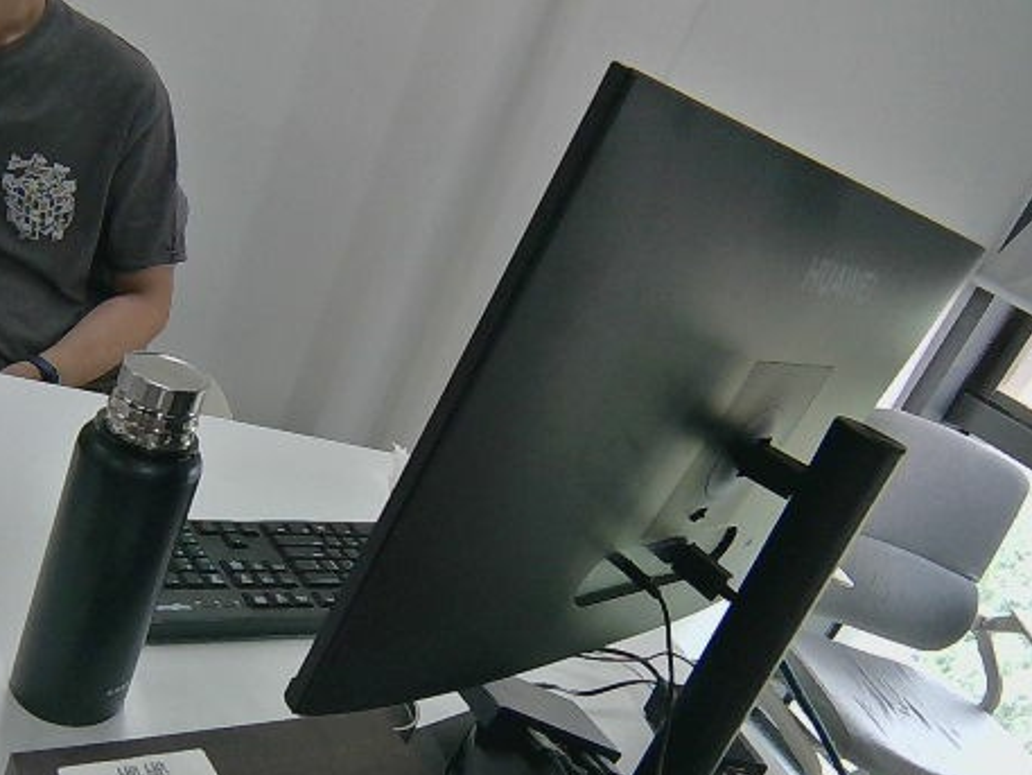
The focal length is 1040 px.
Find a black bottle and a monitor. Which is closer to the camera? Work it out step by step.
Black bottle: pixel (132, 480), depth ≈ 55.9 cm
Monitor: pixel (705, 288), depth ≈ 47.7 cm
Compare the depths: 47.7 < 55.9
Closer to the camera: monitor
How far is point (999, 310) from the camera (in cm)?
215.4
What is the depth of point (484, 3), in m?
1.897
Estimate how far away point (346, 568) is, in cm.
88.0
